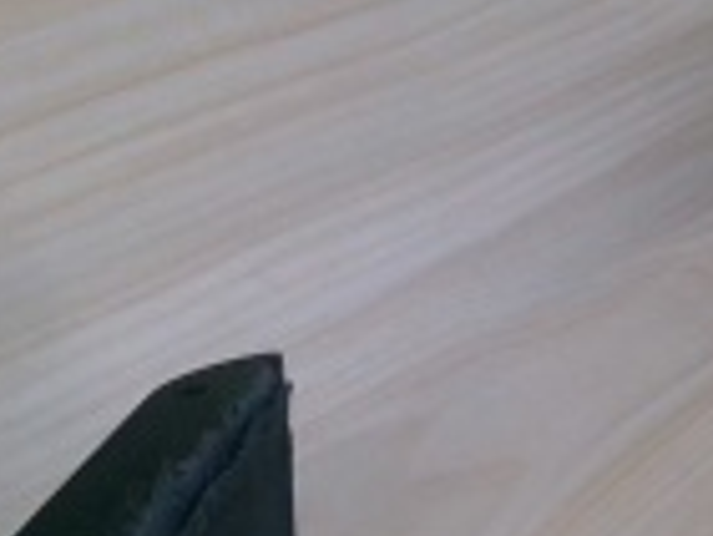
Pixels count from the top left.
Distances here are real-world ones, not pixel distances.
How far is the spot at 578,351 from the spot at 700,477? 0.044 m
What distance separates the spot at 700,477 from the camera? 0.261 m
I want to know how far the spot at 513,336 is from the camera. 0.272 m
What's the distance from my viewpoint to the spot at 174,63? 0.297 m
